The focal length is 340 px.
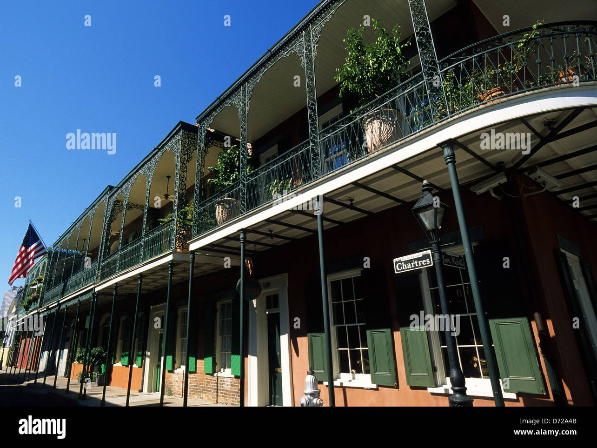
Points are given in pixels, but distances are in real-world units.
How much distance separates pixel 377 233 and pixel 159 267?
6472mm

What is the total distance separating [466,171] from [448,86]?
4.30 ft

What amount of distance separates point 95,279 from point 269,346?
9297 millimetres

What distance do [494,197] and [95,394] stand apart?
47.8ft

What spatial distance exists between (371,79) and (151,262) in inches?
300

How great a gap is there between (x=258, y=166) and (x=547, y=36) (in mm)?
7696

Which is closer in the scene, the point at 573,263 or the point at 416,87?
the point at 416,87

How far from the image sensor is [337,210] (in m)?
6.46

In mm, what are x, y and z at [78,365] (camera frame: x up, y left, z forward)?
(-8128, 12638, 19512)

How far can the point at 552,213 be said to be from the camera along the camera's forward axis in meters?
5.95

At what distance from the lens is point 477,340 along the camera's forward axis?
5188mm

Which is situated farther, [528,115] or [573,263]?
[573,263]

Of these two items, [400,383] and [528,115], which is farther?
[400,383]

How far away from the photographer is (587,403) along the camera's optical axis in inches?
181

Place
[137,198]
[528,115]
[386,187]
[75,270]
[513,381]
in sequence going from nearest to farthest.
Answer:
[528,115] → [513,381] → [386,187] → [137,198] → [75,270]

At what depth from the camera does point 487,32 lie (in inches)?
256

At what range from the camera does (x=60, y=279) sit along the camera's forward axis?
19.4m

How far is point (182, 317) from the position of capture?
11.7 meters

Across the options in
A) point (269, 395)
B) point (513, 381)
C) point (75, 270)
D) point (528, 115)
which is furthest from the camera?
point (75, 270)

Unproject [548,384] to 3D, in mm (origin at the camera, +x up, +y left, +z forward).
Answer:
(-2044, -3194, 4353)

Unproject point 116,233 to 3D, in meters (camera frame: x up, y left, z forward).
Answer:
(-0.53, 10.50, 19.56)

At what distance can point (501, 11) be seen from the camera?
6507mm

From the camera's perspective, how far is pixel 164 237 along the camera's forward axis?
9.97 m
